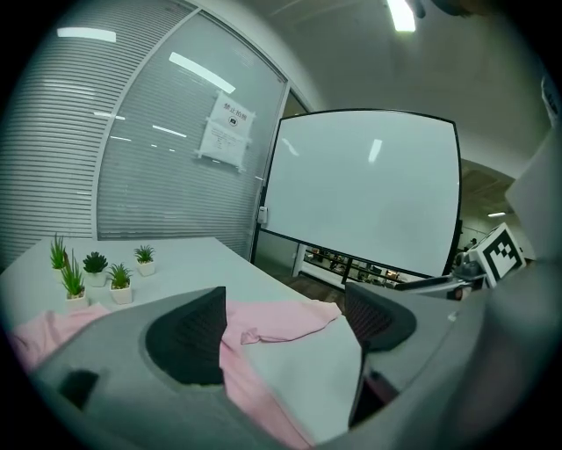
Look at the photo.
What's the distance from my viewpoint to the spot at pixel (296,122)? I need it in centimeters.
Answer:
About 82.4 cm.
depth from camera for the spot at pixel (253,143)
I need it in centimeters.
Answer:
About 94.5 cm.
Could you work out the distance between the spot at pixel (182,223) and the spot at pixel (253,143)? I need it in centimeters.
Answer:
About 77.7 cm.
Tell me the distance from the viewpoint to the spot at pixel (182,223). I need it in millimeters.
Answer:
About 681 mm.
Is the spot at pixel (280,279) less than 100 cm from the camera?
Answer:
No.
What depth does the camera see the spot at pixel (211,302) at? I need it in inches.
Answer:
About 2.5 in.
